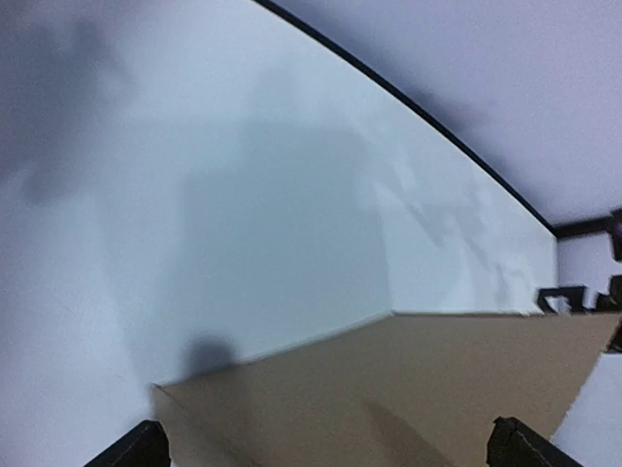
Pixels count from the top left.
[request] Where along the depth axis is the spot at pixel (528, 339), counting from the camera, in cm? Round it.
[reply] I'd say 22 centimeters.
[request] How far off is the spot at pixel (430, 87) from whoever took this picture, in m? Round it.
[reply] The camera is 0.51 meters from the spot at pixel (430, 87).
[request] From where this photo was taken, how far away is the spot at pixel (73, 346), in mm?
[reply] 234 millimeters.
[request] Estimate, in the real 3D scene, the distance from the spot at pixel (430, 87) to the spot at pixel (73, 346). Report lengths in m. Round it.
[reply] About 0.52 meters.
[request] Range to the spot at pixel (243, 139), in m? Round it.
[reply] Its depth is about 0.35 meters.
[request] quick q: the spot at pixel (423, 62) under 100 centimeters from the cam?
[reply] yes
